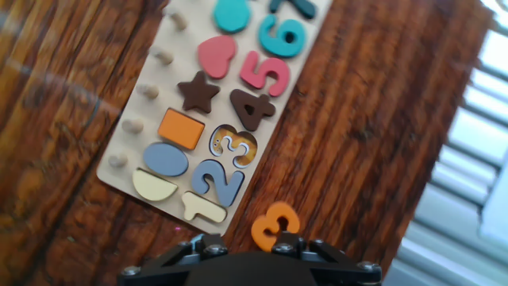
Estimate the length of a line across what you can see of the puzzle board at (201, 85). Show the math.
Real size: about 14.2 cm
Opposite edges: (146, 61), (277, 120)
Size in pixels = sqrt((277 - 146)^2 + (120 - 61)^2) = 144 px
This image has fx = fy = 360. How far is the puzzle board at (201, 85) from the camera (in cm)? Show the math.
Distance from the camera = focal length * real size / size in pixels = 360 * 14.2 / 144 = 35.5 cm
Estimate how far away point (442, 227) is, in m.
0.350
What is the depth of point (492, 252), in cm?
34.7
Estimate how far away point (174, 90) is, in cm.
35.4
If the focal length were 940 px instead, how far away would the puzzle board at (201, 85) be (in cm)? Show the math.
Distance from the camera = focal length * real size / size in pixels = 940 * 14.2 / 144 = 92.7 cm
